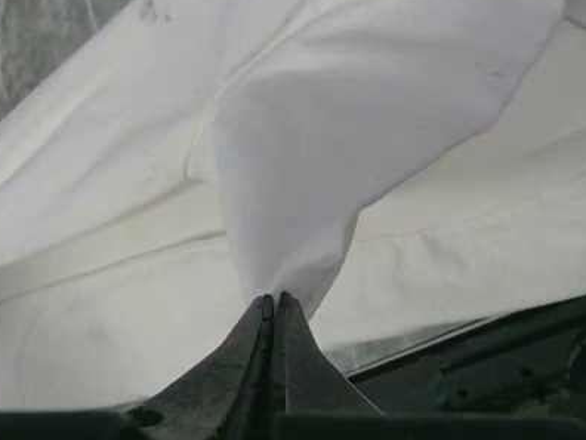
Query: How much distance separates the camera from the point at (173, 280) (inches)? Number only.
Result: 16.8
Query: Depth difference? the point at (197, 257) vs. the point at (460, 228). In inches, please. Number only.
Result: 3.7
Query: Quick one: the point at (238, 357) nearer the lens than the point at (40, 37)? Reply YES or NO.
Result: YES
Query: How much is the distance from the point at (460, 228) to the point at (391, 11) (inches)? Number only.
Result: 4.7
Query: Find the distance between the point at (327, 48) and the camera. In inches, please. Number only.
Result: 11.1
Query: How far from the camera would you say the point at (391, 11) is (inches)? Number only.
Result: 10.6
